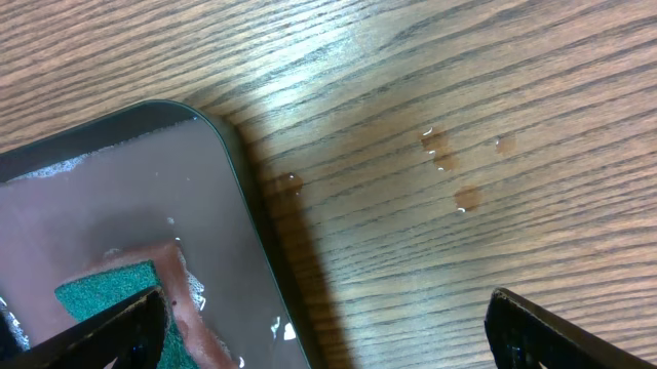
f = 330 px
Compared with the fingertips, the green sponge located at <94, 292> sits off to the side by 126mm left.
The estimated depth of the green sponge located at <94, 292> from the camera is 180mm.
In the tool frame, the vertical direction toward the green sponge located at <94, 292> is down.
